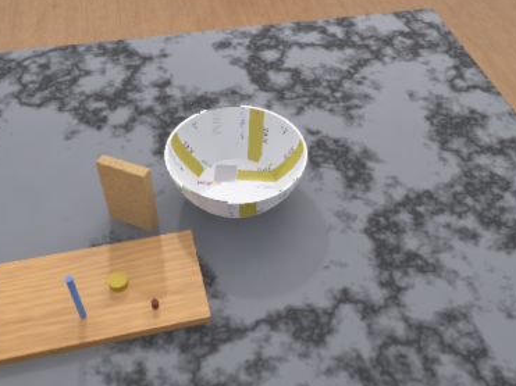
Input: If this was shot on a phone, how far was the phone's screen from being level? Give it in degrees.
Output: About 42°.
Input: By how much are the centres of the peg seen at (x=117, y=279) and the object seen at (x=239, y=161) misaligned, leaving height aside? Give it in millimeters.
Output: About 183 millimetres.
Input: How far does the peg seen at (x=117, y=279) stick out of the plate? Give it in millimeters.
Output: About 9 millimetres.
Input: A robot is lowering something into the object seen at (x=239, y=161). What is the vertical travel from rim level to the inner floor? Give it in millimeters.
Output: About 57 millimetres.
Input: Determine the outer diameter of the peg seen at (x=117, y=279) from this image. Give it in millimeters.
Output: About 19 millimetres.
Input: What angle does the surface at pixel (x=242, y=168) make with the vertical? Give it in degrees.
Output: About 90°.
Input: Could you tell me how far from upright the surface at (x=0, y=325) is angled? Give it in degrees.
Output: About 90°.
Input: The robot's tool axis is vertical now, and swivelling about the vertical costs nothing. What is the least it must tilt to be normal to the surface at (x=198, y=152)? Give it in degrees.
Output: About 56°.
